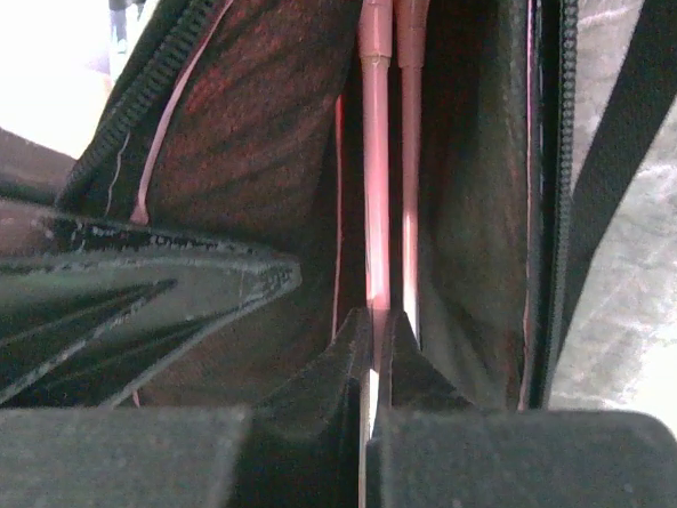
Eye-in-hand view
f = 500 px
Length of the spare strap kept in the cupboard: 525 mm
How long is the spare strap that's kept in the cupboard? 525 mm
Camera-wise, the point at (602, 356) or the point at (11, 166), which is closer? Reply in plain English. Between the point at (602, 356) and the point at (11, 166), the one more in the foreground is the point at (11, 166).
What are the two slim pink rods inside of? An open black fabric bag
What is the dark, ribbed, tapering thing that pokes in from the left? It looks like one of the gripper's flexible fingers.
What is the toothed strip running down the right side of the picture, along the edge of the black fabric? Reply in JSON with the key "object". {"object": "zipper"}
